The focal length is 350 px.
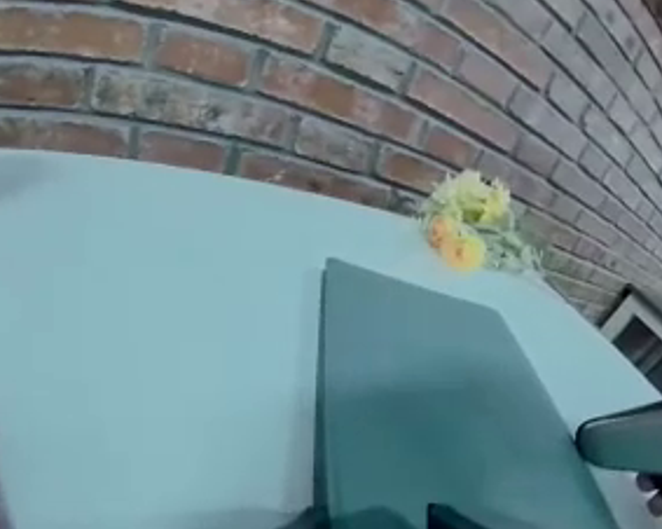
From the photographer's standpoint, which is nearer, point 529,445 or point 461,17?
point 529,445

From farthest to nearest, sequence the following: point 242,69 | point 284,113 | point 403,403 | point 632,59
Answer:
point 632,59 → point 284,113 → point 242,69 → point 403,403

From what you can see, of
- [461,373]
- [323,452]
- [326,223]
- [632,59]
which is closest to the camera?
[323,452]

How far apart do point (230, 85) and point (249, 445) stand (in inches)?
16.24

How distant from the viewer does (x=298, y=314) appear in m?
0.198

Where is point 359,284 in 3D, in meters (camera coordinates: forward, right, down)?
(0.210, 0.016, 0.012)

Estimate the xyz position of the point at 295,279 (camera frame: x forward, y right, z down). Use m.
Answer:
(0.230, -0.023, 0.009)

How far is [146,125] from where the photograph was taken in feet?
1.317

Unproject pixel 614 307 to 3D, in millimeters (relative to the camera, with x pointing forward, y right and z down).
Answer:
(1062, 1042, 122)

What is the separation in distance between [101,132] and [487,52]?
0.515 meters

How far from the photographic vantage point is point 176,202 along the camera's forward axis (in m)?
0.271

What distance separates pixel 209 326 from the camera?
0.167 meters

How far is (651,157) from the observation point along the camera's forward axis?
2.261ft

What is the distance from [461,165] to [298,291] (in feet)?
1.490

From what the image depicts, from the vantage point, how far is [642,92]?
1.873 feet

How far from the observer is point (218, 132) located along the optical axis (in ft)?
1.425

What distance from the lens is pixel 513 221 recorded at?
401 mm

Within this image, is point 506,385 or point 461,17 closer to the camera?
point 506,385

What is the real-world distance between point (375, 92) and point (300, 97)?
100 millimetres

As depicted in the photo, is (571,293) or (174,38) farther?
(571,293)

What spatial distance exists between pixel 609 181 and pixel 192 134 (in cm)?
84.9

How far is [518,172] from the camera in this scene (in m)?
0.604

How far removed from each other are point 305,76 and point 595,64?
0.522m
